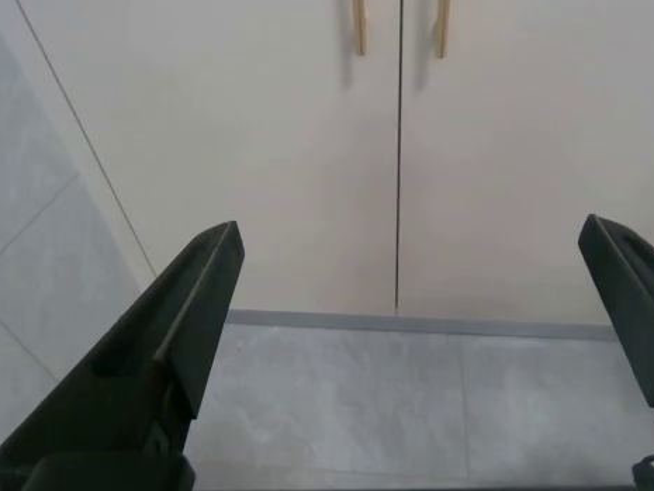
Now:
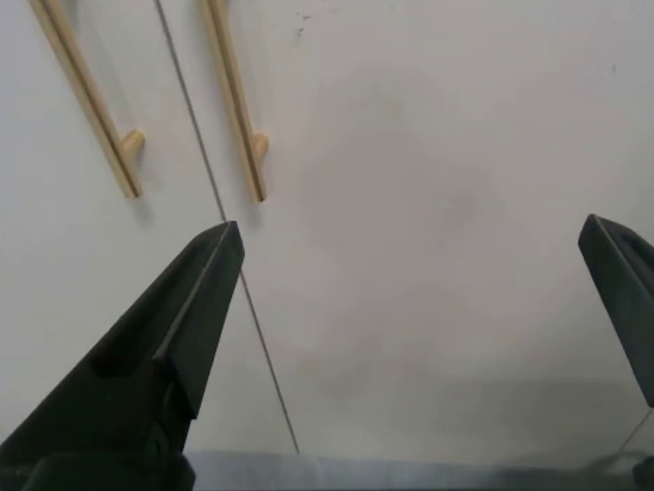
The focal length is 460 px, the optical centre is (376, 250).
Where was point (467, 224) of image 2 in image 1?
[566, 73]
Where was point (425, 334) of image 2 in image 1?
[523, 169]
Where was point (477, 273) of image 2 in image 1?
[566, 114]
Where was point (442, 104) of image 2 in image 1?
out of view
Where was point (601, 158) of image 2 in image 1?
[651, 23]
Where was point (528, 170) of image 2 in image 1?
[608, 32]
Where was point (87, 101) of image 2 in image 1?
out of view
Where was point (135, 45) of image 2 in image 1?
out of view
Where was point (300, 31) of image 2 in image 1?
out of view
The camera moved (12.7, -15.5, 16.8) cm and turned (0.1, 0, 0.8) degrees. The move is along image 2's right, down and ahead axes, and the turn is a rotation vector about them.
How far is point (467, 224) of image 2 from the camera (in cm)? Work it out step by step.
In image 1: (566, 73)
Lens distortion: small
Without the rotation = (566, 73) rotated by (-0.1, 0, -0.8) degrees = (563, 71)
Parallax in y = 71 - 224 = -153 px
Pixels from centre = 71 - 250 = -179 px
Depth = (focal length · move down - pixels from centre · move ahead) / parallax = (460 · (-15.5) - (-179) · 16.8) / (-153) = (-7130 - (-3007.2)) / (-153) = -4122.8 / (-153) = 26.9 cm
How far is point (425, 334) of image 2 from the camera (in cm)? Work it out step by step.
In image 1: (523, 169)
Lens distortion: small
Without the rotation = (523, 169) rotated by (-0.1, 0, -0.8) degrees = (522, 168)
Parallax in y = 168 - 334 = -166 px
Pixels from centre = 168 - 250 = -82 px
Depth = (focal length · move down - pixels from centre · move ahead) / parallax = (460 · (-15.5) - (-82) · 16.8) / (-166) = (-7130 - (-1377.6)) / (-166) = -5752.4 / (-166) = 34.7 cm
